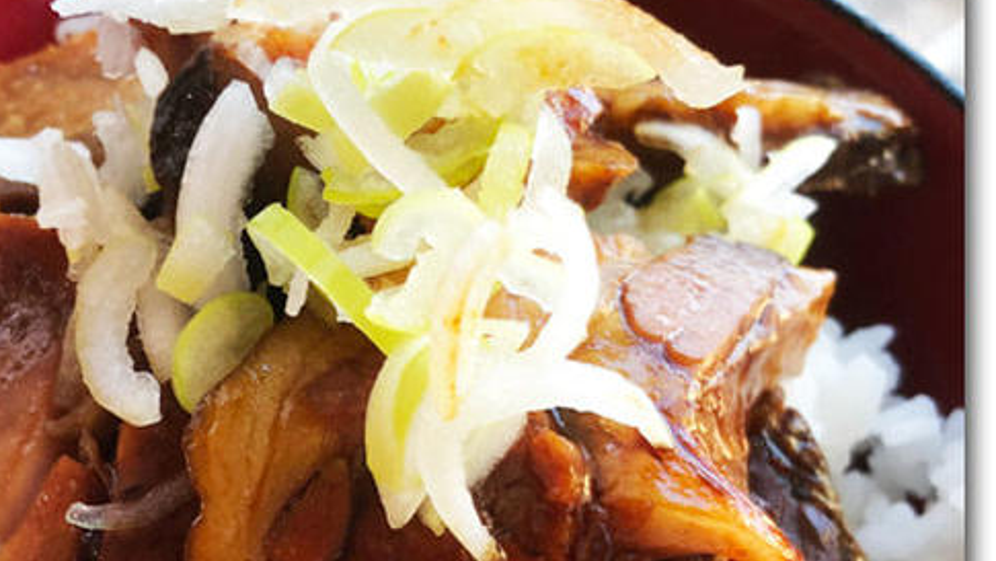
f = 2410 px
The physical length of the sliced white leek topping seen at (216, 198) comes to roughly 2.1 cm.
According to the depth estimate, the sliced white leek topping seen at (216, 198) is 22.3 cm from the camera.
